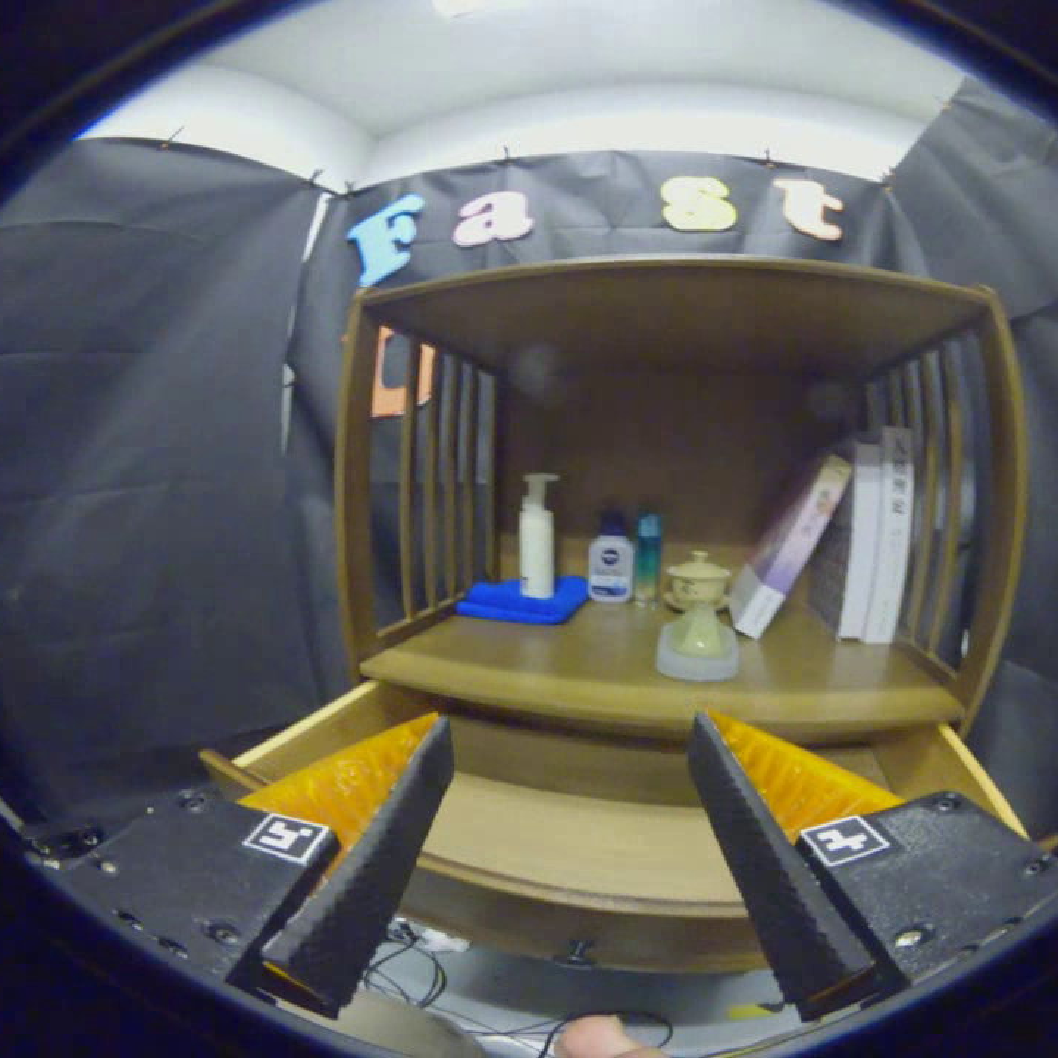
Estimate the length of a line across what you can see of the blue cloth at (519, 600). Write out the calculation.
True size ≈ 15.5 cm
Opposite edges: (462, 600), (585, 600)
Size in pixels = 585 − 462 = 123 px
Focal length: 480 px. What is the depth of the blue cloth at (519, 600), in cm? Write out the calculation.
Distance from the camera = focal length × true size ÷ size in pixels = 480 × 15.5 ÷ 123 = 60.5 cm
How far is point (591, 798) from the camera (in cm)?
37.3
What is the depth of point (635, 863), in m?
0.286
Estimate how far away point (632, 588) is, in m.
0.655
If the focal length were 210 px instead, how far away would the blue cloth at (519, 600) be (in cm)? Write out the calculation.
Distance from the camera = focal length × true size ÷ size in pixels = 210 × 15.5 ÷ 123 = 26.5 cm
